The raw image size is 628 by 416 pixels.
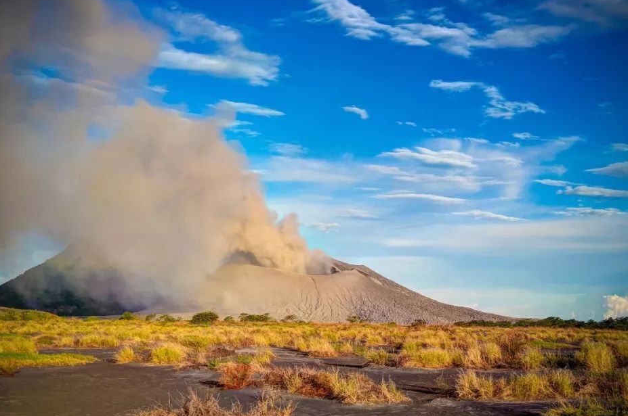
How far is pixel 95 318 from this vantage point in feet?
241

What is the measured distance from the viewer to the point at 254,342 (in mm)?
31066

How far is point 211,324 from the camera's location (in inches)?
2360

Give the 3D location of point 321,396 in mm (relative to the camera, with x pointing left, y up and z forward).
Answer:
(-202, -5101, 12666)

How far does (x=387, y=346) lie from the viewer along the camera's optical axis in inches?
1178

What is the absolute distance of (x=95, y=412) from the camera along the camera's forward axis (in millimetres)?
10537

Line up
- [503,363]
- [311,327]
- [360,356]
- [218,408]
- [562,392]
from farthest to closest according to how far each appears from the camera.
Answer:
[311,327] > [360,356] > [503,363] > [562,392] > [218,408]

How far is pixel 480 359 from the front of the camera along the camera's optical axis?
61.3 feet

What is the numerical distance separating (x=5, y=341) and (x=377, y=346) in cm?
2066

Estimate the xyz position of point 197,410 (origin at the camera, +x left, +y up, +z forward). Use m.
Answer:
(2.00, -3.51, 8.10)

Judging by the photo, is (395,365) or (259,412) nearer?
(259,412)

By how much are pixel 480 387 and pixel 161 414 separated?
819 centimetres

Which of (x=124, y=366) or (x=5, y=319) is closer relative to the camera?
(x=124, y=366)

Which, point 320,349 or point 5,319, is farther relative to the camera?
point 5,319

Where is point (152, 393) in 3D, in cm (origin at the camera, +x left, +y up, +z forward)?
(448, -518, 1313)

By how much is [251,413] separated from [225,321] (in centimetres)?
6410

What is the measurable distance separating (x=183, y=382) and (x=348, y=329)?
32.9 metres

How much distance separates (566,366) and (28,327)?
42209 mm

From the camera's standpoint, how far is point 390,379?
14.4 meters

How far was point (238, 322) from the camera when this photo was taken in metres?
68.9

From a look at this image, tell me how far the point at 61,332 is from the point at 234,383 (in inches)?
1114

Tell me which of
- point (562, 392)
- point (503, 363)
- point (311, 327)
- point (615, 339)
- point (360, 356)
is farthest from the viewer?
point (311, 327)

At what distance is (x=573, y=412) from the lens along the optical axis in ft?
30.6
